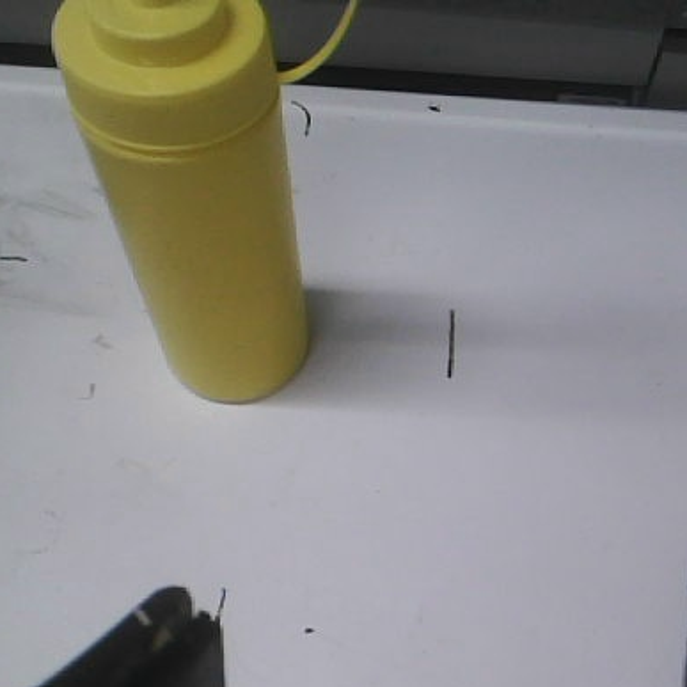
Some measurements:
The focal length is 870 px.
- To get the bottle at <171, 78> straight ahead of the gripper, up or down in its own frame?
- Up
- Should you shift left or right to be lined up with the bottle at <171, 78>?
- Left
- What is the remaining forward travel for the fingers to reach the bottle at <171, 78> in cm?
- Around 15.7 cm
